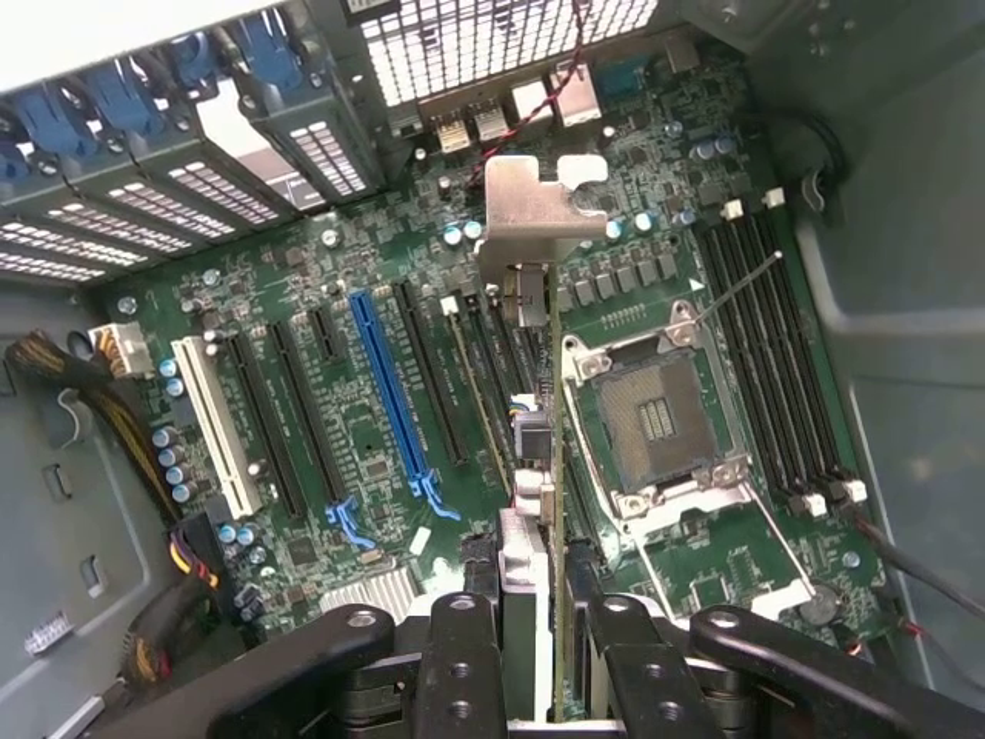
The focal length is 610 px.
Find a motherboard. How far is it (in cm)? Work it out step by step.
Pixel: (336, 393)
Edge pixels: (208, 512), (816, 326)
Size in pixels = sqrt((816 - 208)^2 + (512 - 326)^2) = 636 px
Actual size: about 30.6 cm
Distance = focal length * actual size / size in pixels = 610 * 30.6 / 636 = 29.3 cm
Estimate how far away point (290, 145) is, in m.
0.199
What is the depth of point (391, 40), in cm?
19.6
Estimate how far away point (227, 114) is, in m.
0.177
